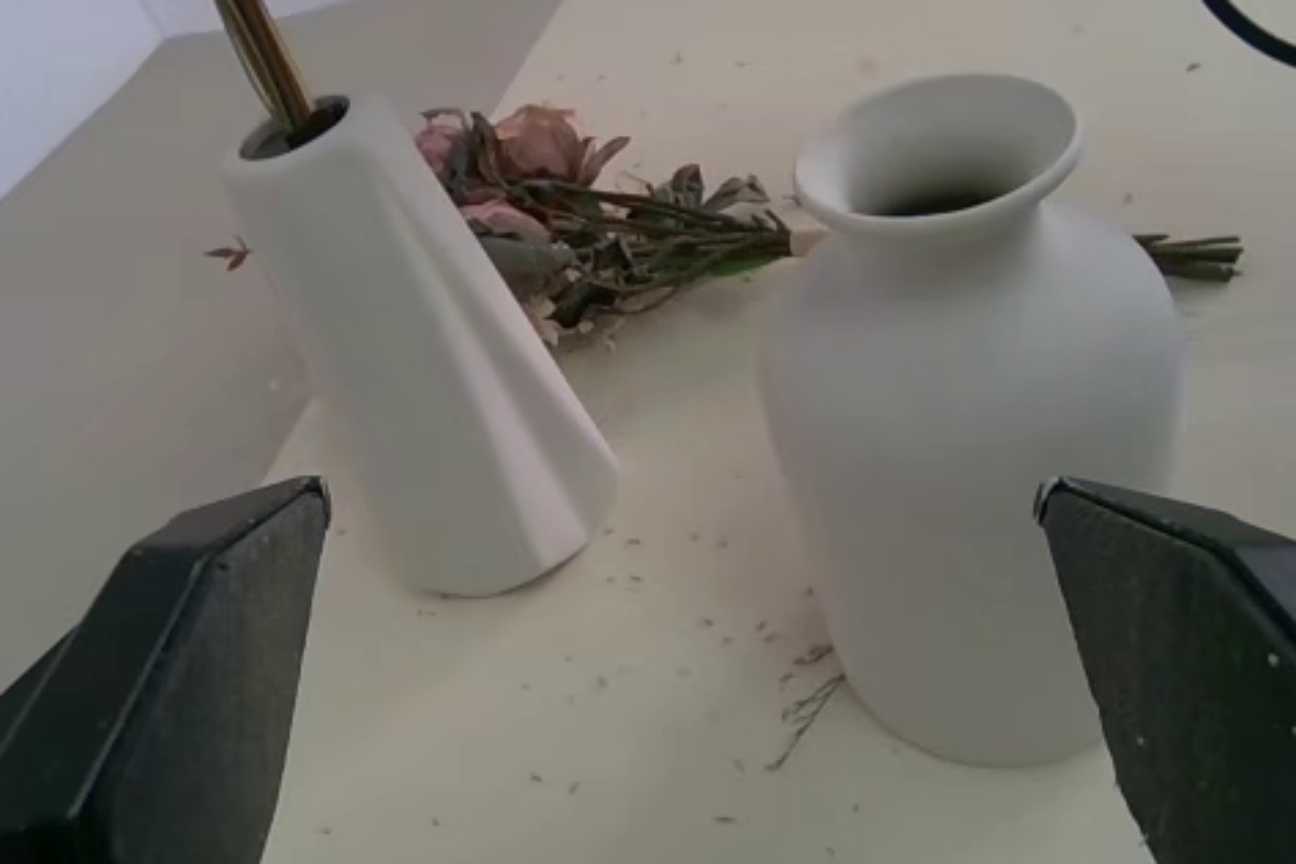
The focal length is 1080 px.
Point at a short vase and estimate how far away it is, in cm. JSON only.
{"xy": [966, 408], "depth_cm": 17.1}
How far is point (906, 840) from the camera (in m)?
0.212
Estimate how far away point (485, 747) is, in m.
0.261
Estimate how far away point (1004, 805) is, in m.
0.210
